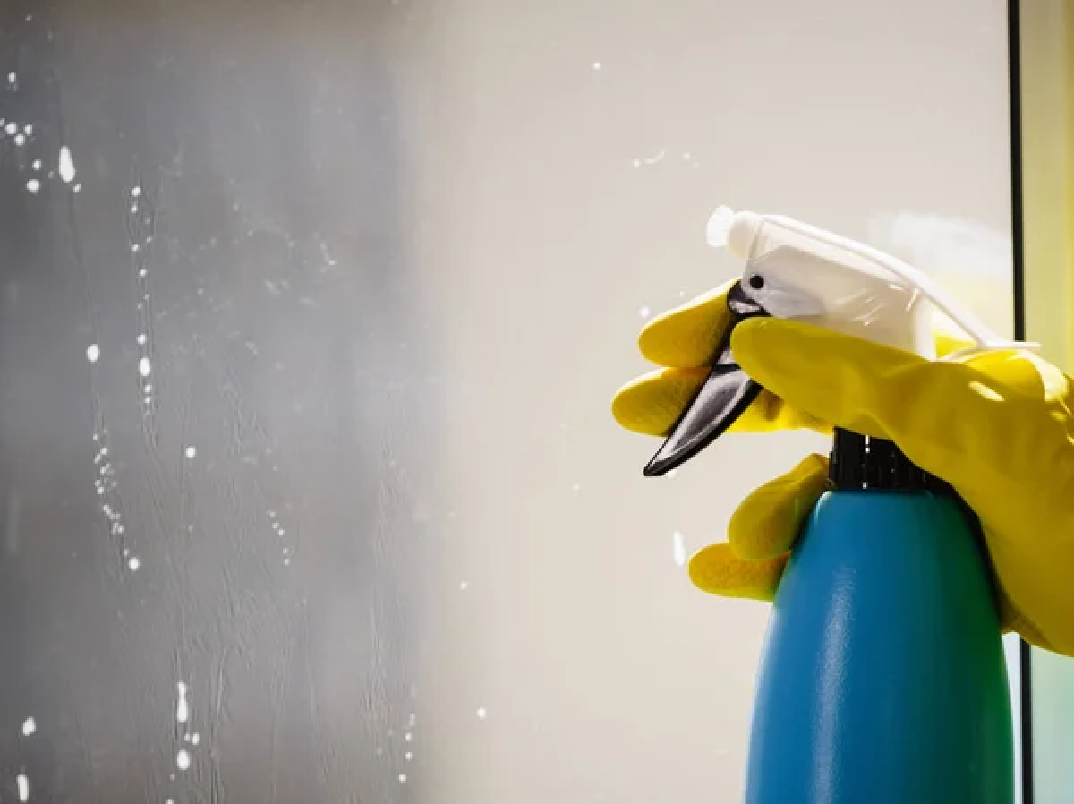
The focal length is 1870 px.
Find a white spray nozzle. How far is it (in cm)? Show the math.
Position in the image: (840, 285)
Opposite edges: (707, 231), (1033, 346)
Size in the image = sqrt((1033 - 707)^2 + (346 - 231)^2) = 346 px
Actual size: about 10.3 cm
Depth = focal length * actual size / size in the image = 1870 * 10.3 / 346 = 55.7 cm
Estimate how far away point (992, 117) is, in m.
0.747
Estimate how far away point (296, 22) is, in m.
0.689
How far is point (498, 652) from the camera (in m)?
0.709
